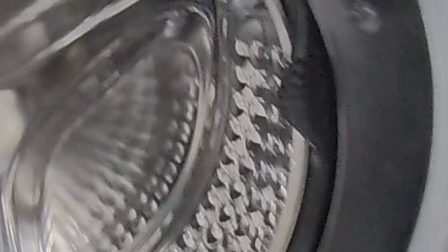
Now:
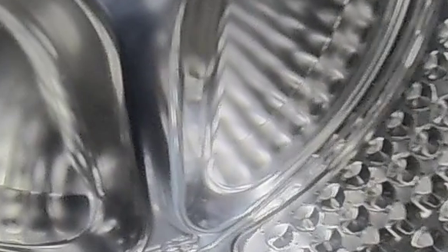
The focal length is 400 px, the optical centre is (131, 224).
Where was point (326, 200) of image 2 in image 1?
out of view
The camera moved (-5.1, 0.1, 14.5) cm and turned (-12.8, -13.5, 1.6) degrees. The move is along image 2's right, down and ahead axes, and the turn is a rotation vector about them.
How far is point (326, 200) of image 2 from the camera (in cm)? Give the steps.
In image 1: out of view, so can't triangulate
Depth by eye ≈ 31.3 cm
